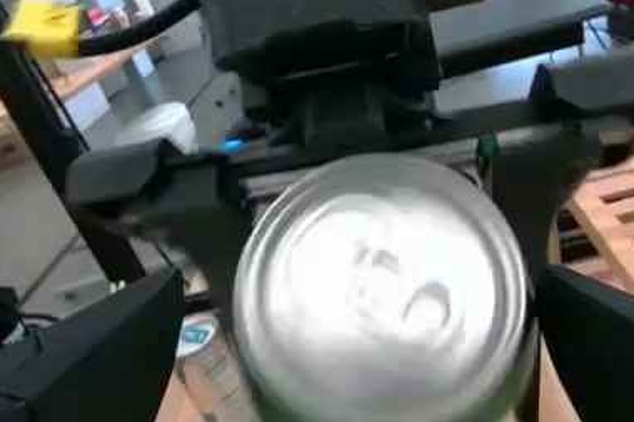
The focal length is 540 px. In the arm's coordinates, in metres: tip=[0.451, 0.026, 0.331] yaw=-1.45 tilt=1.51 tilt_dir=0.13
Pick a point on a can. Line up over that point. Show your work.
Can: pixel (387, 306)
Where the gripper would land: (365, 284)
Gap right in the picture: about 0.004 m
Gap up in the picture: about -0.013 m
Picture right, in the arm's axes = (cos(yaw), sin(yaw)) = (cos(-1.45), sin(-1.45)) = (0.121, -0.993)
Picture up, in the arm's axes = (-sin(yaw), cos(yaw)) = (0.993, 0.121)
Move = gap right * picture right + gap up * picture up = 0.004 * (0.121, -0.993) + (-0.013) * (0.993, 0.121) = (-0.012, -0.006) m
New position = tip + move = (0.451, 0.026) + (-0.012, -0.006) = (0.439, 0.020) m
Length of the move = sqrt((-0.012)^2 + (-0.006)^2) = 0.013 m
Lined up already (within 0.02 m)? 0.013 < 0.02, so yes
